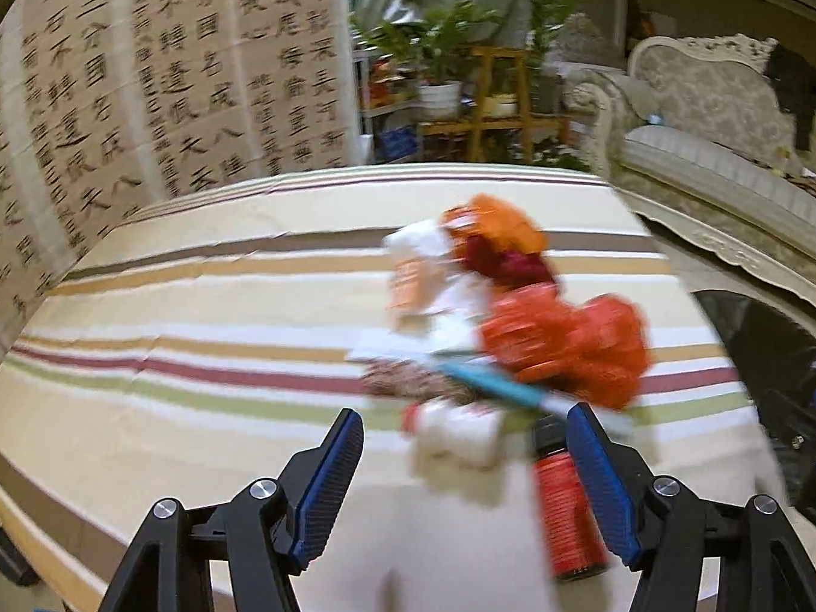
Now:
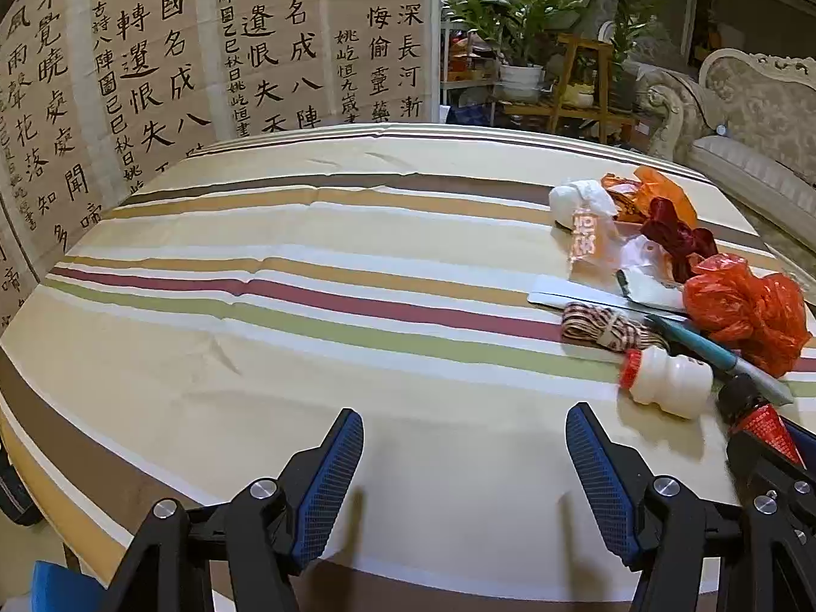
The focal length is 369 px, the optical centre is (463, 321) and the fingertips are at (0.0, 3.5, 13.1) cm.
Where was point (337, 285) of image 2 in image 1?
[203, 357]
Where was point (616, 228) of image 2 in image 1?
[443, 269]
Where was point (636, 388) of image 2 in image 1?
[419, 441]
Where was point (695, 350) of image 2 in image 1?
[491, 395]
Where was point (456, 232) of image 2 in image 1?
[305, 293]
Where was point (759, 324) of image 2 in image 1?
[572, 358]
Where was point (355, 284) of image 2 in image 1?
[216, 355]
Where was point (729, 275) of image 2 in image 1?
[529, 311]
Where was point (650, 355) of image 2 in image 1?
[424, 410]
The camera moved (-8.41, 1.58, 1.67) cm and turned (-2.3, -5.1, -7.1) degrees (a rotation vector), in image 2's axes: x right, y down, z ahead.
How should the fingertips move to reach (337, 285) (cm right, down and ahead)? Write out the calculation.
Same point in image 1: (203, 357)
Lens distortion: too large to triangulate
Depth ~ 19.8 cm
Right of the camera ~ -7.1 cm
Down from the camera ~ -2.1 cm
From the fingertips = (right, down, depth) - fingertips = (-7.1, -2.1, 19.8) - (0.0, 3.5, 13.1) = (-7.1, -5.6, 6.7) cm
Between the fingers? no
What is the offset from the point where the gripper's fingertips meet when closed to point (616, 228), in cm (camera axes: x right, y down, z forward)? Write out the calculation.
Same point in image 1: (443, 269)
Lens distortion: too large to triangulate
Depth ~ 21.1 cm
Right of the camera ~ 9.6 cm
Down from the camera ~ -5.8 cm
From the fingertips = (right, down, depth) - fingertips = (9.6, -5.8, 21.1) - (0.0, 3.5, 13.1) = (9.6, -9.3, 8.0) cm
Between the fingers? no
